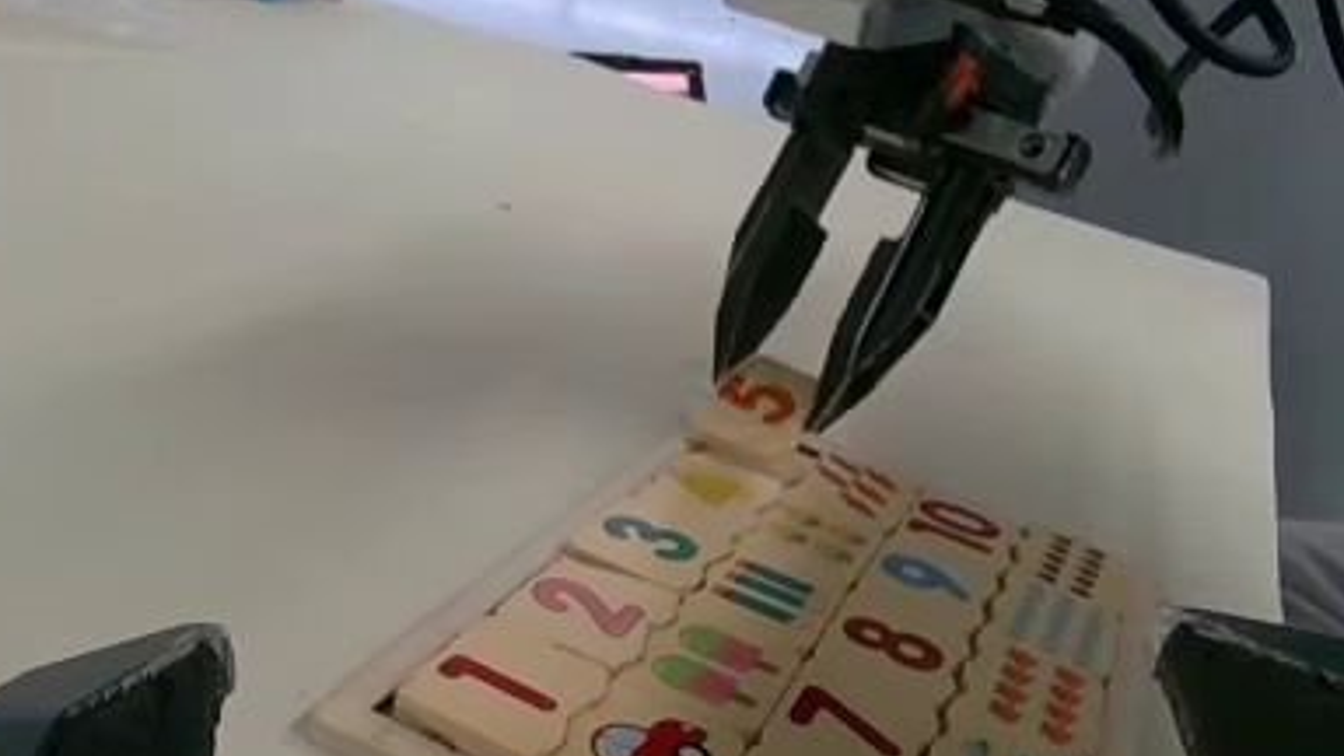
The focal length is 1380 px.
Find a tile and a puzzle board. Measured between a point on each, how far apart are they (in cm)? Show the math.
Tile: at (502, 694), depth ≈ 23.9 cm
Puzzle board: at (803, 698), depth ≈ 25.9 cm
Difference in the image plane ≈ 5.6 cm
Depth difference = 25.9 − 23.9 = 2.0 cm
Total distance = √(difference in the image plane² + depth difference²) = √(5.6² + 2.0²) = 5.9 cm
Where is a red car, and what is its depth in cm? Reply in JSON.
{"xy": [656, 750], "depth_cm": 23.4}
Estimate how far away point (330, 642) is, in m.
0.244
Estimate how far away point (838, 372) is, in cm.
36.1
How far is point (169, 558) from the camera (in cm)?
25.6
